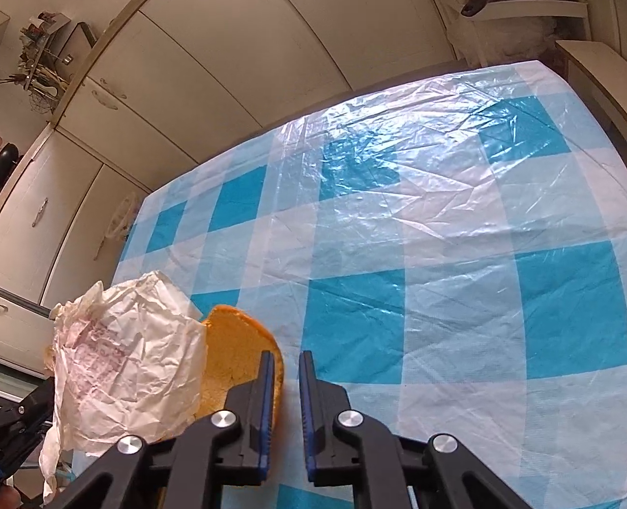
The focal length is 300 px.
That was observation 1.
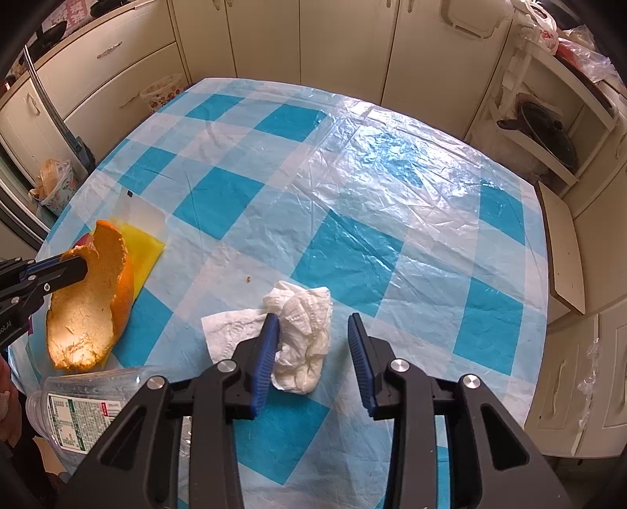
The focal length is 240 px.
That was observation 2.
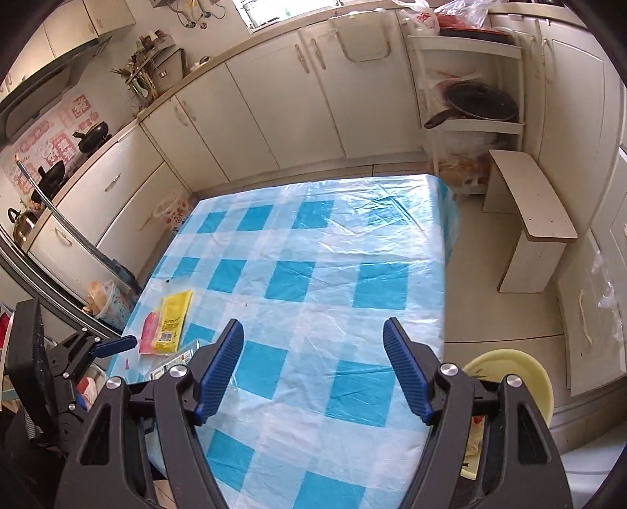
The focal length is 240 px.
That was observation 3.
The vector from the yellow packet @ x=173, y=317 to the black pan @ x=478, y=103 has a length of 0.999 m.
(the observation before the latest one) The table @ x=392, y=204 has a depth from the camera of 0.166 m.
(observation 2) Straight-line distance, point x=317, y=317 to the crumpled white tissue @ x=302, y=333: 0.011 m.
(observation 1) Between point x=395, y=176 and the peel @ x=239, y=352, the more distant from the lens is point x=395, y=176.
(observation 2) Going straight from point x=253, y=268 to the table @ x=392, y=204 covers 0.107 m.
